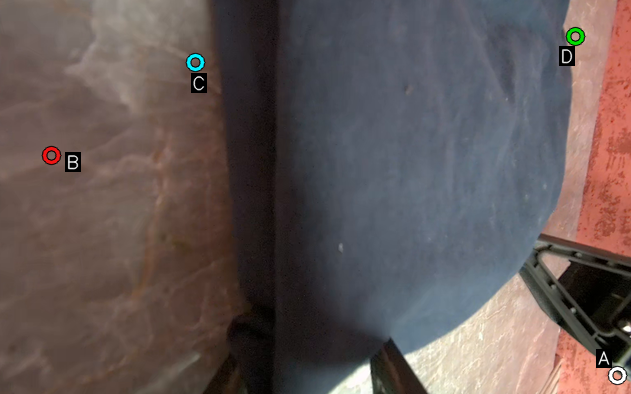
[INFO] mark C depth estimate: 7.2 centimeters.
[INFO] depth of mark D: 30.8 centimeters.
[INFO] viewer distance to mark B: 5.9 centimeters.
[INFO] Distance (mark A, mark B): 78.9 centimeters.
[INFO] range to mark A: 49.6 centimeters.
